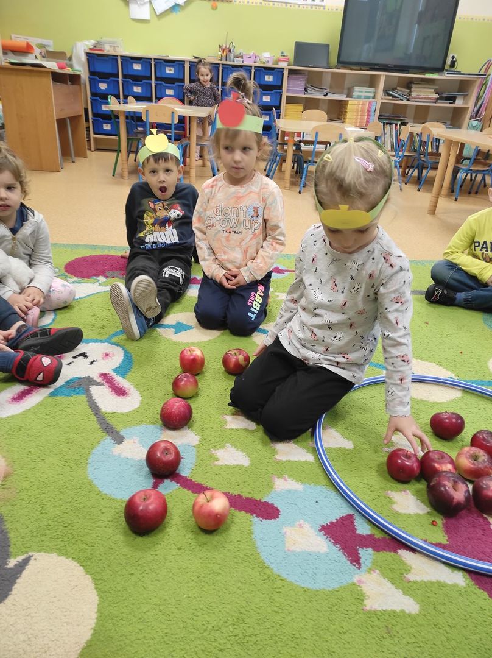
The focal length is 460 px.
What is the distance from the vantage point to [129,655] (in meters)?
0.85

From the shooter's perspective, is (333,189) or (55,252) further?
(55,252)

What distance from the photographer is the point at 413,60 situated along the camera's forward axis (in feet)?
21.3

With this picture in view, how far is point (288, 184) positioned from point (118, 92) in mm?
3296

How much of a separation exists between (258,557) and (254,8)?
7.50m

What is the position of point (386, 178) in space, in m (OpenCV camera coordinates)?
(0.35, -0.37, 1.13)

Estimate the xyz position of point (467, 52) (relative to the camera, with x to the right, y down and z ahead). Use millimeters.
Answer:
(3252, -4046, 6711)

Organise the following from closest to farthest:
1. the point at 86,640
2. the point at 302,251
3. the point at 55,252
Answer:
the point at 86,640, the point at 302,251, the point at 55,252

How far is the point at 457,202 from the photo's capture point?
5.27 metres

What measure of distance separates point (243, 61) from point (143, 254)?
17.9ft

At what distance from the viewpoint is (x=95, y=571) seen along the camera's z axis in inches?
39.1

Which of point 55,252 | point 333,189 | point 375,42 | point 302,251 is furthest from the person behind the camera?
point 375,42

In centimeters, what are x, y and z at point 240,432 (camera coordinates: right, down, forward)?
(-2, 33, 145)

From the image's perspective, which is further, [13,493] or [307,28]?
[307,28]

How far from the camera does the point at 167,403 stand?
1432 mm

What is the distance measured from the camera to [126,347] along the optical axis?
1.88 metres

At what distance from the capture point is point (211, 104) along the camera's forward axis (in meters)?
6.38

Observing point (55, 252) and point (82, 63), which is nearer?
point (55, 252)

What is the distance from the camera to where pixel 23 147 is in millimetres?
5180

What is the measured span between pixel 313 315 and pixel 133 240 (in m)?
1.32

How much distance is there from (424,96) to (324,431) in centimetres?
672

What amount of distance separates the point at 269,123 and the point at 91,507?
21.4 feet

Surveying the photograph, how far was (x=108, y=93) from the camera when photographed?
677 centimetres
